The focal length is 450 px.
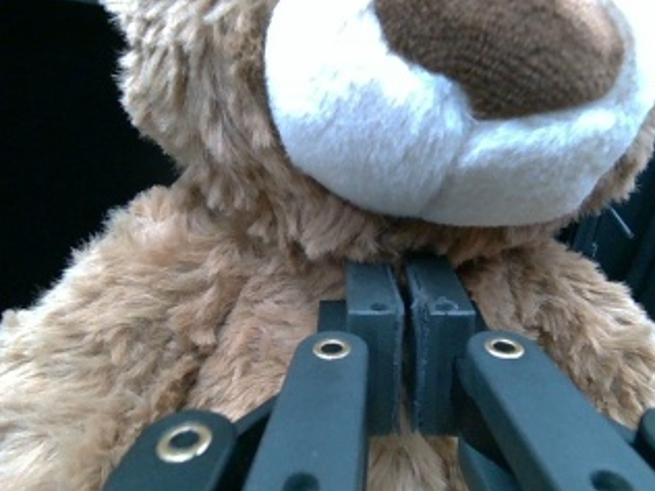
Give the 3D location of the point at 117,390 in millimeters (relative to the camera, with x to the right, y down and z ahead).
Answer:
(-40, 28, 89)

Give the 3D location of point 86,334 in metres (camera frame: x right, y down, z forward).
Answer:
(-0.048, 0.018, 0.093)

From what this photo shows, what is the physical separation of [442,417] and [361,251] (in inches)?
1.41

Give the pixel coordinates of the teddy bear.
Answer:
(175, 315)

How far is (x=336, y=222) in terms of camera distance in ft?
0.302

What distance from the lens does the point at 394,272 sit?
0.315 feet

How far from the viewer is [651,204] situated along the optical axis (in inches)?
70.70

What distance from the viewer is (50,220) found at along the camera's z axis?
0.909m

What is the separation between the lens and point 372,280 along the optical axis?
8.8 centimetres

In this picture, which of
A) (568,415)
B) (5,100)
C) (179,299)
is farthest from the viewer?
(5,100)

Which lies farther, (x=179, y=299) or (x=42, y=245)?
(x=42, y=245)

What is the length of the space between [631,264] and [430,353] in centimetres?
227.3

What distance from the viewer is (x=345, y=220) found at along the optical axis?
0.092m

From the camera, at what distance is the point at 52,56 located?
799mm

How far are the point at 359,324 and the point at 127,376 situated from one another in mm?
48

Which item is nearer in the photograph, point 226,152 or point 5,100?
point 226,152

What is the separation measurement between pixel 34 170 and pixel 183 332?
0.933 m

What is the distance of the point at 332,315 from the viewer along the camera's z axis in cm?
9.0
